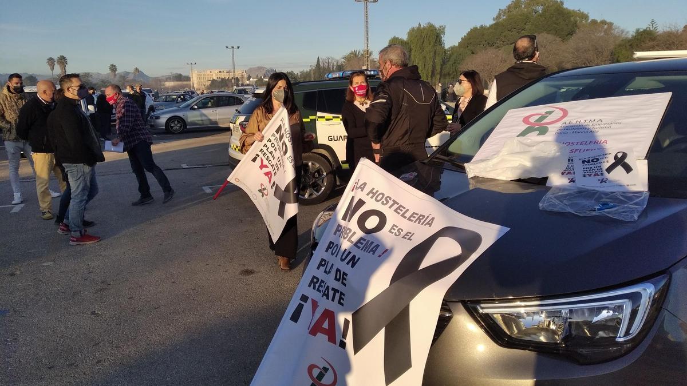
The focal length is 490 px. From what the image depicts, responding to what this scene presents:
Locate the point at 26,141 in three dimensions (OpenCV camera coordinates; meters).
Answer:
(-4.37, -0.71, 6.73)

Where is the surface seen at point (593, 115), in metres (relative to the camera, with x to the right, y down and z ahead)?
(1.36, -0.42, 2.66)

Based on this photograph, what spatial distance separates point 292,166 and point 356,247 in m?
2.14

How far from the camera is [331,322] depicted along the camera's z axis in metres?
1.90

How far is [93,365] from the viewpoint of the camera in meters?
3.09

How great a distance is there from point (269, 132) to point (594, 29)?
44.5 m

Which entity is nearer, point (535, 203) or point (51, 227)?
point (535, 203)

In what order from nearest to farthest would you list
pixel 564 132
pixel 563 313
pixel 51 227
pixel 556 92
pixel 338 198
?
pixel 563 313, pixel 564 132, pixel 556 92, pixel 51 227, pixel 338 198

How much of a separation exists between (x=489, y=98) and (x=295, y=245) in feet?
8.13

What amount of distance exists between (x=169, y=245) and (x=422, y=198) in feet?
13.7

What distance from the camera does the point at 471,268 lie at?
1.73m

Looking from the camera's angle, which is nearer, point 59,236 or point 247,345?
point 247,345

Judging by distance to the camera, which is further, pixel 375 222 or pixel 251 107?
pixel 251 107

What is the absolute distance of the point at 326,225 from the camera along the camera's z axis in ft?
9.02

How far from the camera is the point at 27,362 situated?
313 cm

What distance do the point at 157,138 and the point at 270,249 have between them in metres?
13.9

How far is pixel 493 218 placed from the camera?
1994mm

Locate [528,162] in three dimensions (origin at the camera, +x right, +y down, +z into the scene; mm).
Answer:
(968, -159, 2555)

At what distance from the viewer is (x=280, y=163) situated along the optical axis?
397 cm

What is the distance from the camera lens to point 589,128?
8.46 ft

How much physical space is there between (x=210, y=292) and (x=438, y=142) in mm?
3254

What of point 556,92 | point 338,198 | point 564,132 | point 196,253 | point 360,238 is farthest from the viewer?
point 338,198

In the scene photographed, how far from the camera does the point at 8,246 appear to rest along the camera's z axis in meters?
5.46
